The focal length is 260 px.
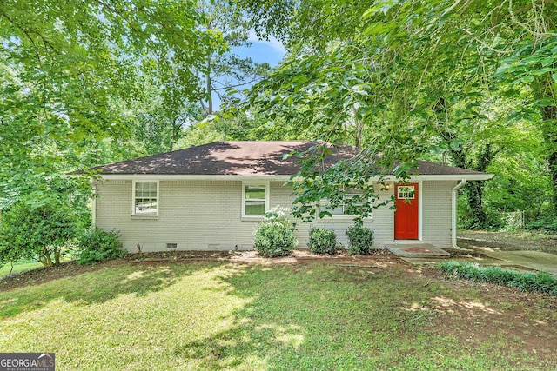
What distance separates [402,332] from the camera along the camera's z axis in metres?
3.57

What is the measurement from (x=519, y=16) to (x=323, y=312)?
5.24 meters

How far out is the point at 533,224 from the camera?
1341cm

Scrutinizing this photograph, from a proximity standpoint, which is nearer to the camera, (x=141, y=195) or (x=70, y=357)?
(x=70, y=357)

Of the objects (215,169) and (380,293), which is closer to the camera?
(380,293)

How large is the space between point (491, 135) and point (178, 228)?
13.6 m

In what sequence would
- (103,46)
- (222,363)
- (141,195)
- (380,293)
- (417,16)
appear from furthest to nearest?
1. (141,195)
2. (103,46)
3. (380,293)
4. (222,363)
5. (417,16)

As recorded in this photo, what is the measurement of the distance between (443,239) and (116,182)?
36.0 ft

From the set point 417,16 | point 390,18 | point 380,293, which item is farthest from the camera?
point 380,293

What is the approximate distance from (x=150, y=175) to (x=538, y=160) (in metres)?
18.0

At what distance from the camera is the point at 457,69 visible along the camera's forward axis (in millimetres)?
4246

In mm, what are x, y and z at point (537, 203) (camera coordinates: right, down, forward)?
(14467, 1021, 14430)

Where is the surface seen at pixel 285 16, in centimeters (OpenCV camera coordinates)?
(18, -454, 694)

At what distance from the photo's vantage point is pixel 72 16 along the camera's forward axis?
552 centimetres

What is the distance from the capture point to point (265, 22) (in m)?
6.92

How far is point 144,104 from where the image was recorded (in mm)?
18547

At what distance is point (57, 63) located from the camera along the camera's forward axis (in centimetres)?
457

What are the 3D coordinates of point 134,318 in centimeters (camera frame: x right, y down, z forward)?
(-224, 207, 401)

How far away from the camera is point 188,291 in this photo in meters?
5.05

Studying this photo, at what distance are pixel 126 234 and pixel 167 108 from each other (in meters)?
4.57

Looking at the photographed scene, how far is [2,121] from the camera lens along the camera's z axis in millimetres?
4457

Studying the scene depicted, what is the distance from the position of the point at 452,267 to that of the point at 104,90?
27.8 feet

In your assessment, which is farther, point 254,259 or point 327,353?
point 254,259
